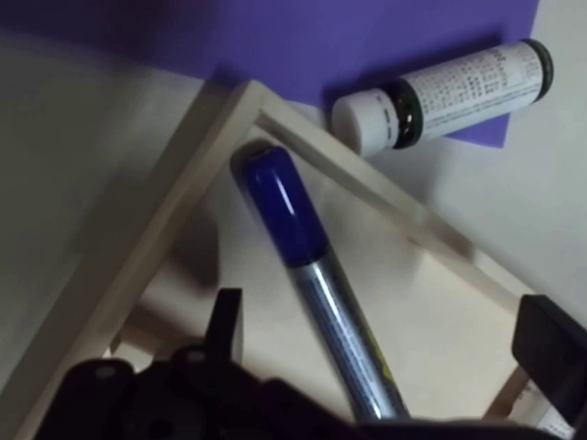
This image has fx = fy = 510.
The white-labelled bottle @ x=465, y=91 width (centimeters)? Maybe 2.3 centimeters.
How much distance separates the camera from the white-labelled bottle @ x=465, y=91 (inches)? I'd say 6.7 inches.
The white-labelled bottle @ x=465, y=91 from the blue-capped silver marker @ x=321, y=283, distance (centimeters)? roughly 8.0 centimeters
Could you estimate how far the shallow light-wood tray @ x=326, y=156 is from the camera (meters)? I'd say 0.174 meters.
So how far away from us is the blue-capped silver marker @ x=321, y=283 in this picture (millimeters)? It's about 176 millimeters away.
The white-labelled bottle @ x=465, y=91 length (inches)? Somewhere around 3.2 inches.
